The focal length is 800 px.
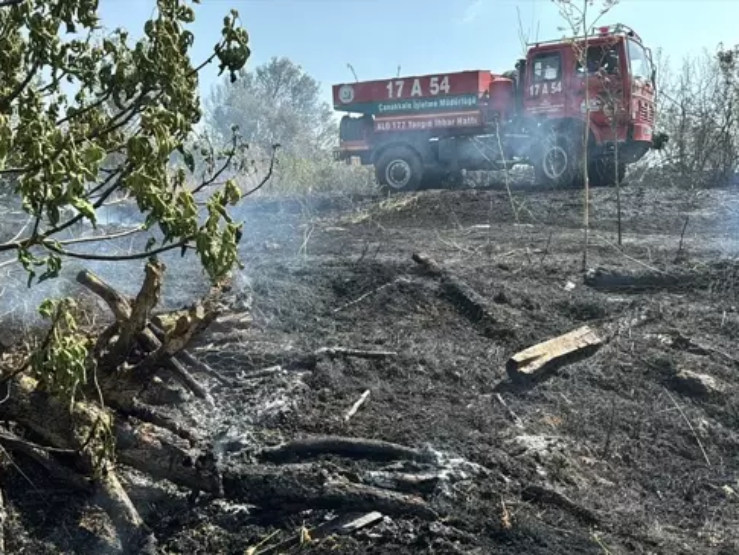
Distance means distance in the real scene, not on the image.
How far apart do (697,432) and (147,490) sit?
2546 mm

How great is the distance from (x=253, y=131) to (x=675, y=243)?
26.6 m

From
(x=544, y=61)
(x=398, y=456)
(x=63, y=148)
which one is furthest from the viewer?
(x=544, y=61)

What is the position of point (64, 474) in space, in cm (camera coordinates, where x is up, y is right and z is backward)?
(-74, -114, -294)

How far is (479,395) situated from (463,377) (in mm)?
229

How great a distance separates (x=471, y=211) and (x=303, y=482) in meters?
9.06

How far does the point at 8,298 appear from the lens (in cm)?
402

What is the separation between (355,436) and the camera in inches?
140

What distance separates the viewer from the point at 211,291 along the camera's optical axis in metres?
4.90

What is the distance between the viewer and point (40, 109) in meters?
2.26

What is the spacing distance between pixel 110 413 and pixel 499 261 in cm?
451

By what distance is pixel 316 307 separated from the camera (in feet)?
18.4

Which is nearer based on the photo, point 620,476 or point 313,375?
point 620,476

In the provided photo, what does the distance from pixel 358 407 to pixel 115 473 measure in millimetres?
1262

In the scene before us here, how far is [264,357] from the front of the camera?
440 centimetres

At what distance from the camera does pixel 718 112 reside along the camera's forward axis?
15377 millimetres

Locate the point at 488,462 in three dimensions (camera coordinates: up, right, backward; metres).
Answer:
(-0.77, 0.49, -3.33)

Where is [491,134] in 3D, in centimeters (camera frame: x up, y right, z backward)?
(268, 229, -1513)

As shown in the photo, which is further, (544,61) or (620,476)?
(544,61)

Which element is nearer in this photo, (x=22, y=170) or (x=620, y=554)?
(x=22, y=170)

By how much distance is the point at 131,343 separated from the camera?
11.0 ft

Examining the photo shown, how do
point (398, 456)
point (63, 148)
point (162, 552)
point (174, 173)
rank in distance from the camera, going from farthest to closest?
point (398, 456)
point (162, 552)
point (174, 173)
point (63, 148)

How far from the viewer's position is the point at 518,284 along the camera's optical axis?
6.12m
